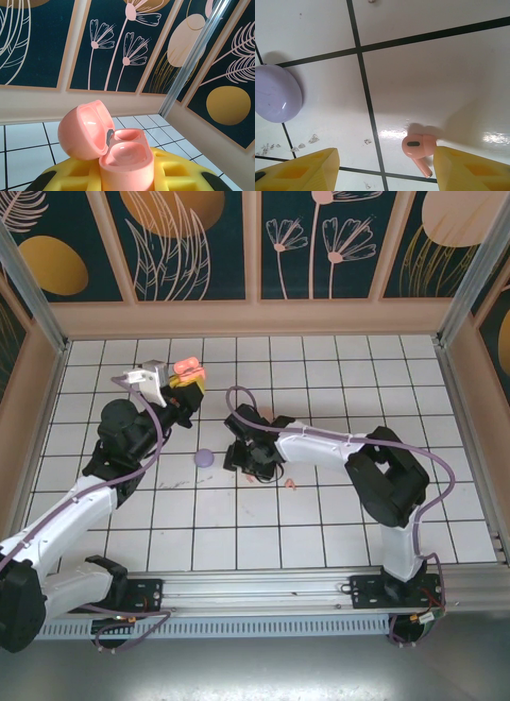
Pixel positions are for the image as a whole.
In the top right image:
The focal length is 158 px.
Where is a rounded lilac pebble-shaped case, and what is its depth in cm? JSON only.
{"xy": [275, 93], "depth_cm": 12.2}
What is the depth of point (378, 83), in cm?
10.7
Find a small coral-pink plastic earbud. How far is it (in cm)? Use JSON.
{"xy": [418, 148], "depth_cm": 10.4}
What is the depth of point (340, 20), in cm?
10.3
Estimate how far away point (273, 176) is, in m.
0.061
